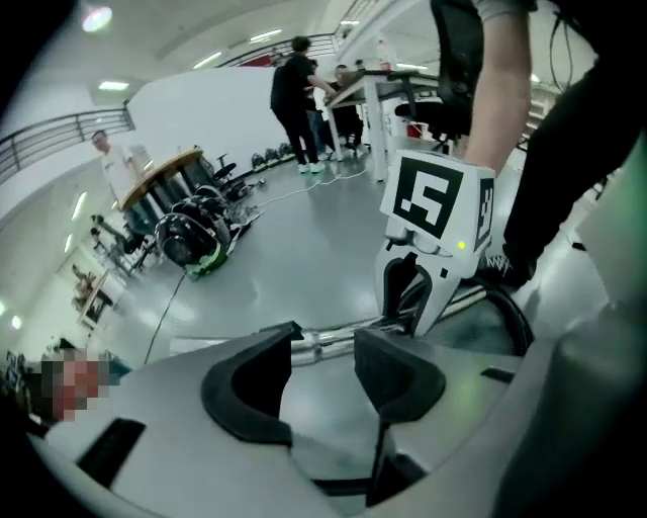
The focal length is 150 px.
Could you check if the point at (276, 184) is closer to the camera than 1.2 m? Yes or no?
Answer:
No.
Would you say the point at (382, 188) or the point at (448, 272) is farther from the camera?
Answer:
The point at (382, 188).
The point at (245, 290) closer than 0.28 m to the lens? Yes or no?
Answer:
No.
